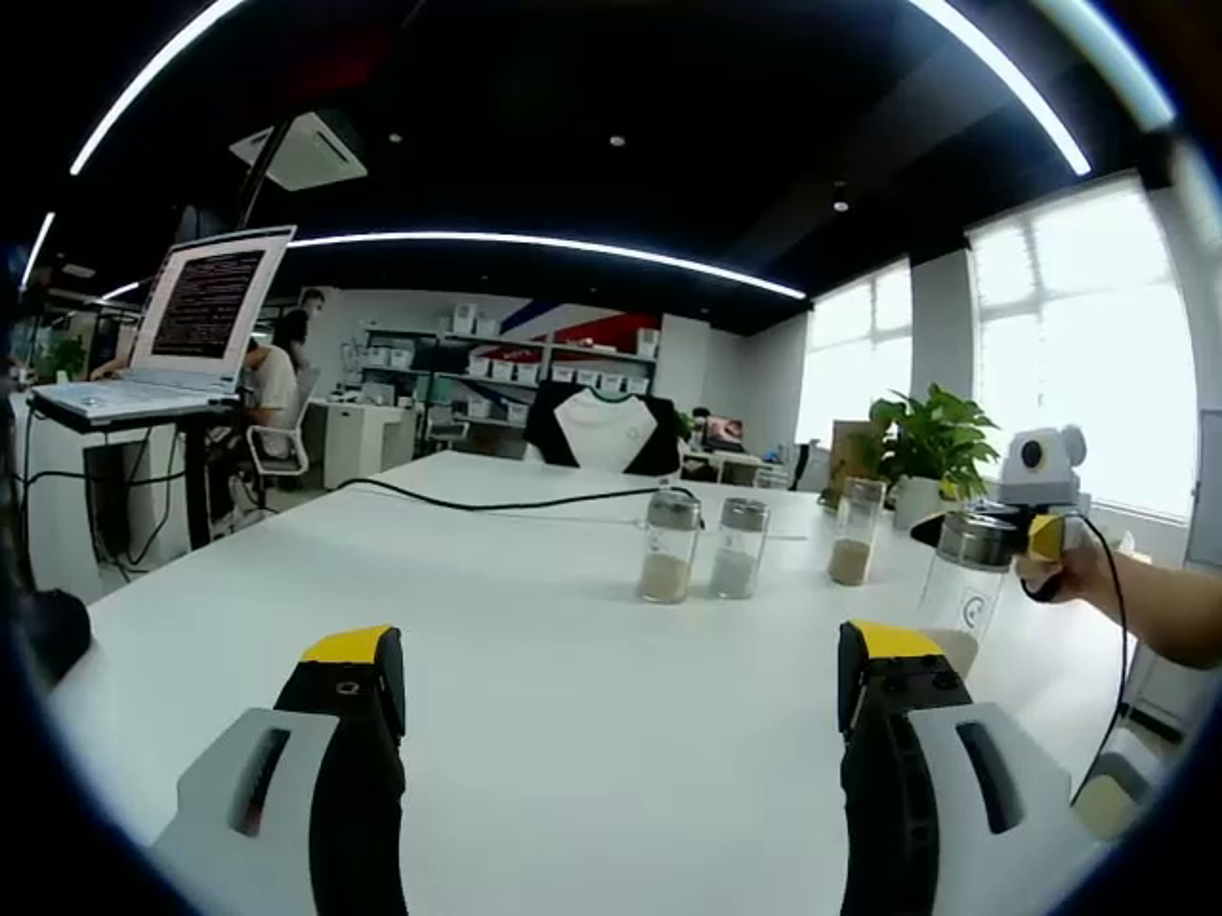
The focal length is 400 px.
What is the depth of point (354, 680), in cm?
6.6
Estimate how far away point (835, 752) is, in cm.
14.4
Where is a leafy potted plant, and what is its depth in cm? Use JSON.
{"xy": [927, 449], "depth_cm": 75.3}
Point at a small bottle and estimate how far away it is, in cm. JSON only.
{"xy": [673, 520], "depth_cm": 32.1}
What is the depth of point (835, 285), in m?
3.39
